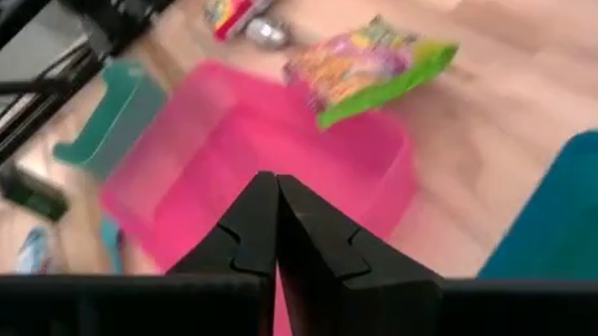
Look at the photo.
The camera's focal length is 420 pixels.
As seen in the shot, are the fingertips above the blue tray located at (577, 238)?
Yes.
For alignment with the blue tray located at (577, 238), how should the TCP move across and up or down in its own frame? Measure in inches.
Move 7.8in to the right and 4.0in down.
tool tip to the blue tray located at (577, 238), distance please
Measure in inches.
The gap is 9.9in.
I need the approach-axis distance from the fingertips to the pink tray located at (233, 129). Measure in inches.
Looks like 13.4in.
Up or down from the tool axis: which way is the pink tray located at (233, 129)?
You'd move down.
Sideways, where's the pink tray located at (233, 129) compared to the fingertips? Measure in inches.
Something like 0.7in to the left.
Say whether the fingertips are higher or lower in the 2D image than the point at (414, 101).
In the 2D image, the fingertips appear lower than the point at (414, 101).
